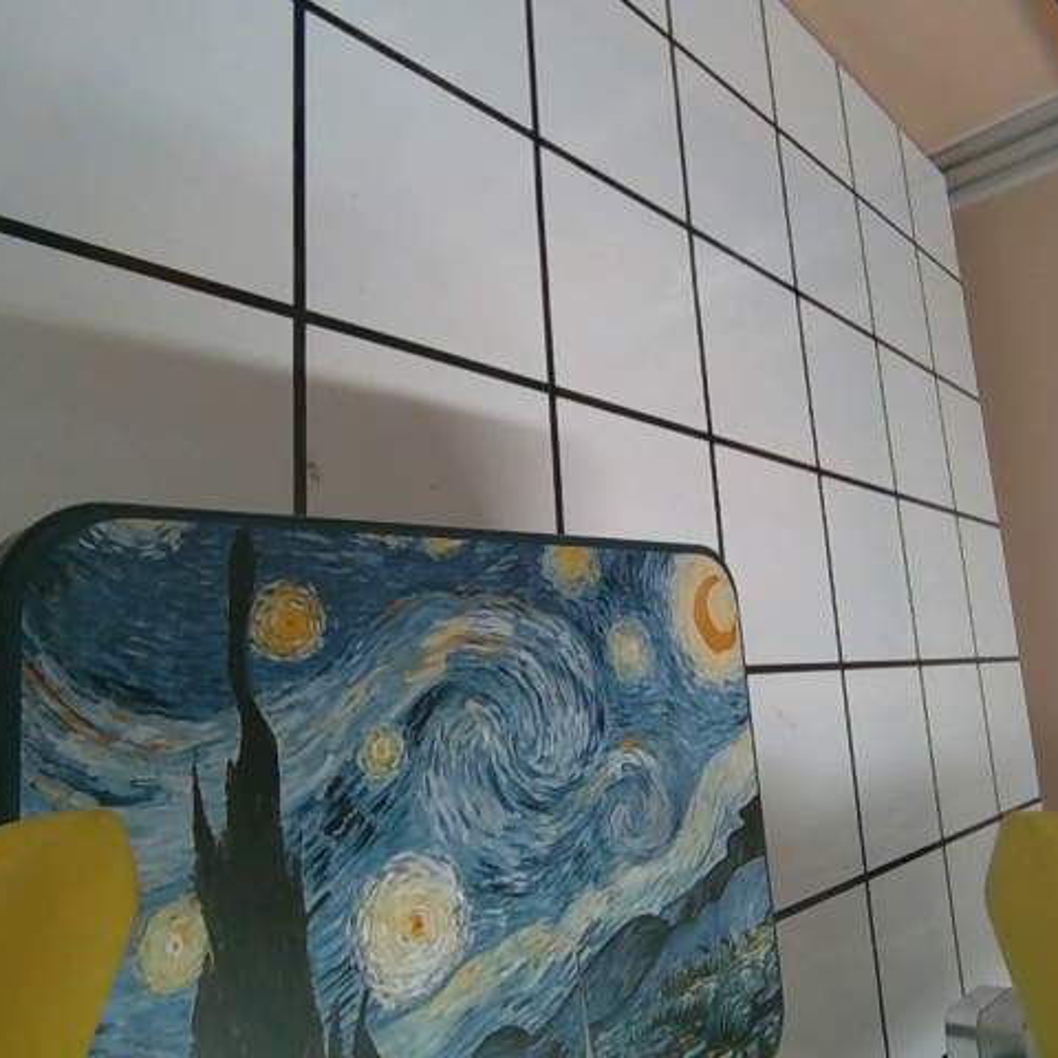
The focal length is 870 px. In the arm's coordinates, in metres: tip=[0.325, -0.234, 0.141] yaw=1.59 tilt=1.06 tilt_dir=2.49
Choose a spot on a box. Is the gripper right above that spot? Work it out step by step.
Box: at (419, 794)
Where the gripper would land: (283, 834)
Error right in the image ≈ 0.026 m
Error up in the image ≈ 0.005 m
Image right, in the arm's axes = (cos(yaw), sin(yaw)) = (cos(1.59), sin(1.59)) = (-0.019, 1.000)
Image up, in the arm's axes = (-sin(yaw), cos(yaw)) = (-1.000, -0.019)
Move = error right * image right + error up * image up = 0.026 * (-0.019, 1.000) + 0.005 * (-1.000, -0.019) = (-0.005, 0.026) m
Target = tip + move = (0.325, -0.234) + (-0.005, 0.026) = (0.320, -0.208) m
Distance to move = sqrt((-0.005)^2 + 0.026^2) = 0.026 m
Lined up (within 0.02 m)? 0.026 >= 0.02, so no
